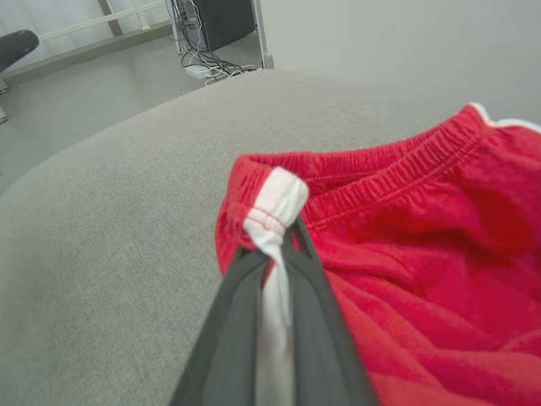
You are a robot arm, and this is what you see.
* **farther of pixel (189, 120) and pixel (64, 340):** Pixel (189, 120)
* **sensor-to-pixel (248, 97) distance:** 43 centimeters
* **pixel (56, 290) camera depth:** 22 centimeters
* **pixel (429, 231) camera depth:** 16 centimeters
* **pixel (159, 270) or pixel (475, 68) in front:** Pixel (159, 270)
